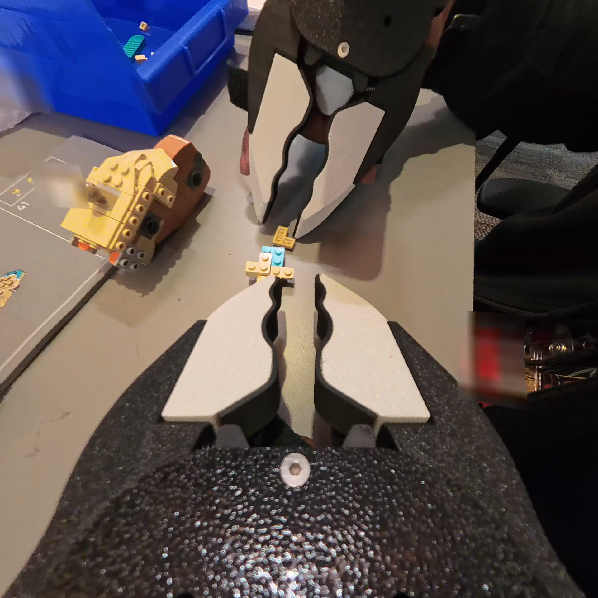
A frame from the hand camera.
**Question:** Can you tell how far the blue bin located at (113, 64) is from the camera in centimeters?
**Answer:** Roughly 18.2 cm.

**Question:** Tell me how far into the scene the spot at (454, 164) sits, measured from the camera. Measure in centimeters.
**Answer:** Its depth is about 23.8 cm.

**Question:** depth of the spot at (434, 201)
Measure in centimeters.
**Answer:** Close to 21.9 cm.

